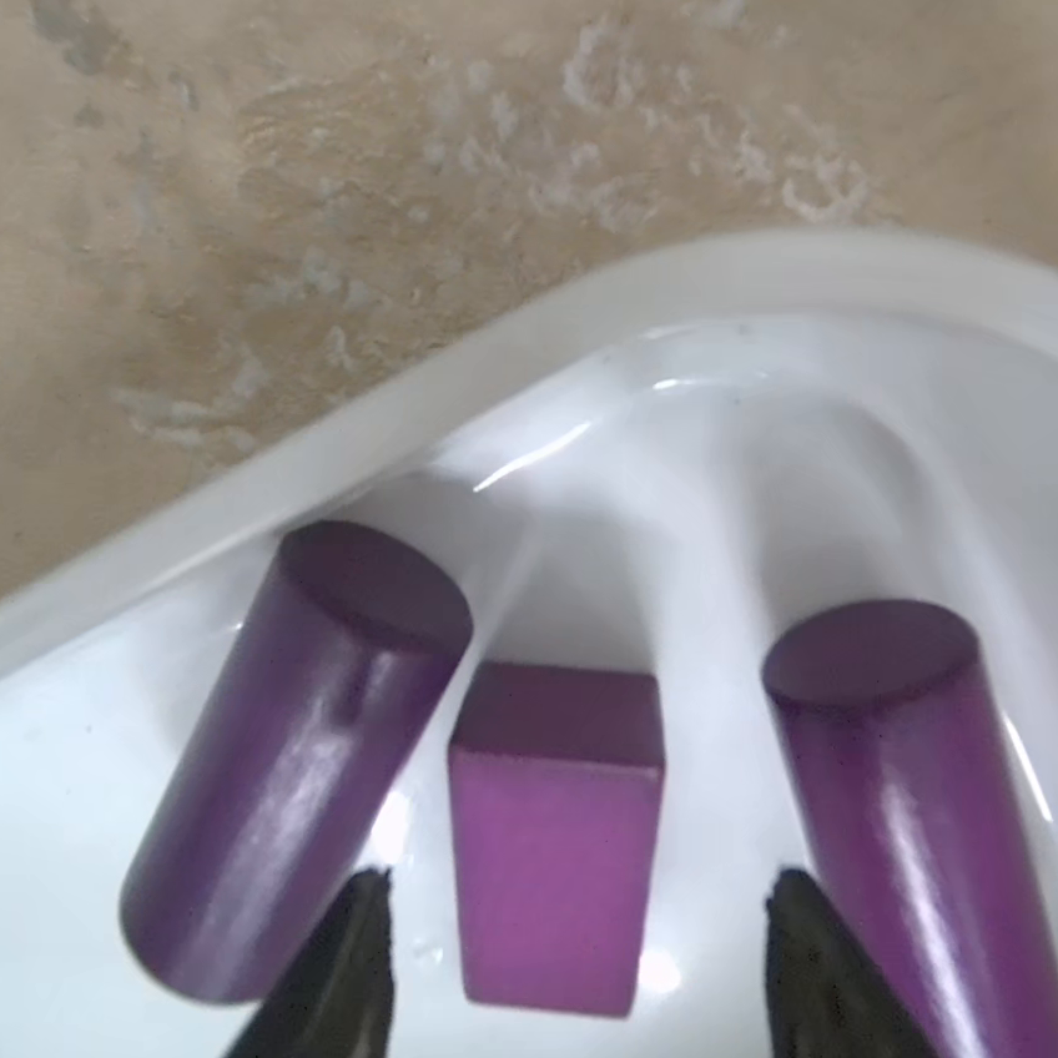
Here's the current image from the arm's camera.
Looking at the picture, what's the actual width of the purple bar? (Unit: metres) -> 0.028
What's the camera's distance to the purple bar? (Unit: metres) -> 0.117
